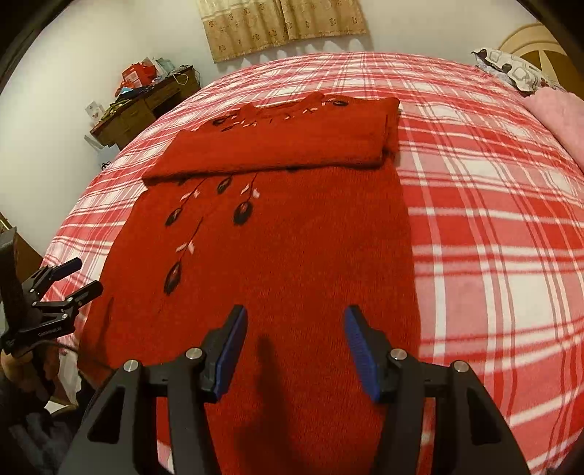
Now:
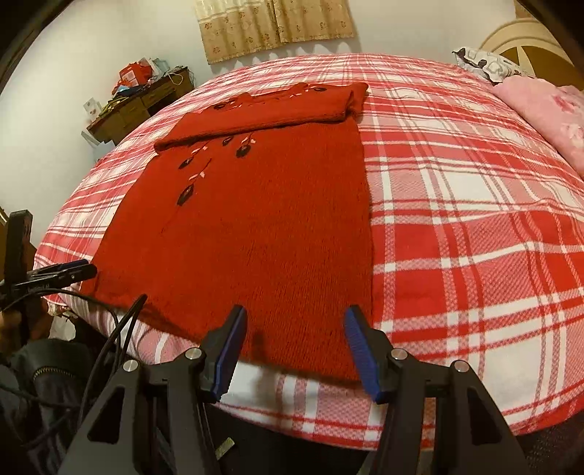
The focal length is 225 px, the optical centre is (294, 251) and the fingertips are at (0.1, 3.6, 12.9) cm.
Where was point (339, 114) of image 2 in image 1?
[374, 158]
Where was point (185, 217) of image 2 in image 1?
[172, 316]
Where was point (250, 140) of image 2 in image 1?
[253, 192]
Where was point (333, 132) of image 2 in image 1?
[365, 185]
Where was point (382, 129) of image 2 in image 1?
[429, 181]
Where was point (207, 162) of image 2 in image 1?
[197, 223]
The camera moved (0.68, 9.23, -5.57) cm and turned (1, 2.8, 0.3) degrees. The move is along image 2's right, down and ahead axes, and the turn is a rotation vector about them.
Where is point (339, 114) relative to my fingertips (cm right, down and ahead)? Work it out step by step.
Match in image 1: (374, 158)
Lens distortion: too large to triangulate
Estimated depth ≈ 24.7 cm
Right of the camera ≈ 5.8 cm
Down from the camera ≈ -17.7 cm
Offset = (right, down, depth) - fingertips = (5.8, -17.7, 24.7) - (0.1, 3.6, 12.9) = (5.7, -21.3, 11.8) cm
Would the fingertips close on that exact spot? no
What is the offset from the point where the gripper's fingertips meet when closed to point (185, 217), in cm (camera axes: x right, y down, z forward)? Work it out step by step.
Match in image 1: (172, 316)
Lens distortion: too large to triangulate
Estimated depth ≈ 20.7 cm
Right of the camera ≈ -11.1 cm
Down from the camera ≈ -3.5 cm
Offset = (right, down, depth) - fingertips = (-11.1, -3.5, 20.7) - (0.1, 3.6, 12.9) = (-11.2, -7.1, 7.8) cm
Would the fingertips close on that exact spot? no
